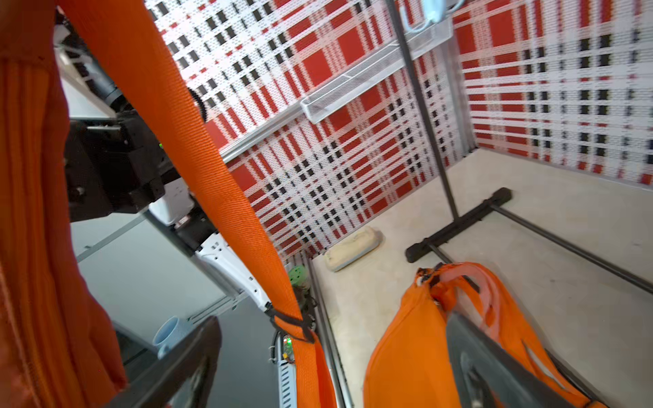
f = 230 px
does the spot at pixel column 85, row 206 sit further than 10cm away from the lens yes
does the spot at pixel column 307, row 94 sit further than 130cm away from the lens no
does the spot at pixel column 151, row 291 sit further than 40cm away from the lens yes
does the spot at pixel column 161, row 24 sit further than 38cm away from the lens yes
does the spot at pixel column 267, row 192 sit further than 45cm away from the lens yes
